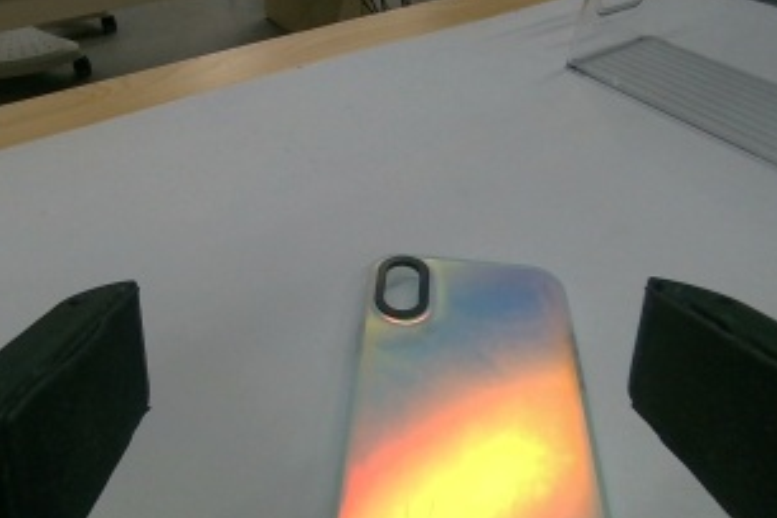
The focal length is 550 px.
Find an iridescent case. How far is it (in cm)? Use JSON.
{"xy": [471, 498], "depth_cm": 15.7}
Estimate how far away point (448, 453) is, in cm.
16.8
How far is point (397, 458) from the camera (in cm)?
16.8
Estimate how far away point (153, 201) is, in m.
0.259
